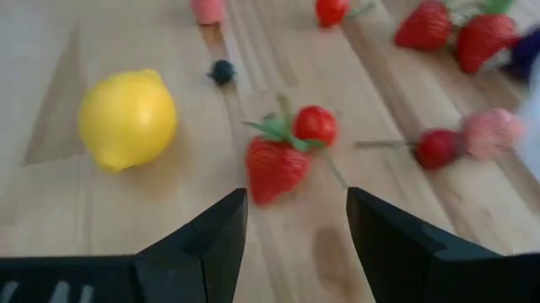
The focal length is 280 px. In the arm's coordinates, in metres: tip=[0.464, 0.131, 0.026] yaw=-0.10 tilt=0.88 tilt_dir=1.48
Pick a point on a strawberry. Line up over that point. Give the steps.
Strawberry: at (274, 169)
Spot straight below the gripper: (298, 222)
Gap right in the image ~ -0.011 m
Gap up in the image ~ 0.018 m
Image right, in the arm's axes = (cos(yaw), sin(yaw)) = (cos(-0.10), sin(-0.10)) = (0.995, -0.100)
Image up, in the arm's axes = (-sin(yaw), cos(yaw)) = (0.100, 0.995)
Move = gap right * image right + gap up * image up = -0.011 * (0.995, -0.100) + 0.018 * (0.100, 0.995) = (-0.009, 0.019) m
New position = tip + move = (0.464, 0.131) + (-0.009, 0.019) = (0.455, 0.150) m
Length of the move = sqrt((-0.009)**2 + 0.019**2) = 0.021 m
Already lined up (within 0.02 m)? 0.021 >= 0.02, so no
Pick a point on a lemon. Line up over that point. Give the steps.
Lemon: at (127, 119)
Spot straight below the gripper: (298, 222)
Gap right in the image ~ -0.077 m
Gap up in the image ~ 0.037 m
Image right, in the arm's axes = (cos(yaw), sin(yaw)) = (cos(-0.10), sin(-0.10)) = (0.995, -0.100)
Image up, in the arm's axes = (-sin(yaw), cos(yaw)) = (0.100, 0.995)
Move = gap right * image right + gap up * image up = -0.077 * (0.995, -0.100) + 0.037 * (0.100, 0.995) = (-0.073, 0.045) m
New position = tip + move = (0.464, 0.131) + (-0.073, 0.045) = (0.391, 0.176) m
Length of the move = sqrt((-0.073)**2 + 0.045**2) = 0.086 m
Already lined up (within 0.02 m)? 0.086 >= 0.02, so no
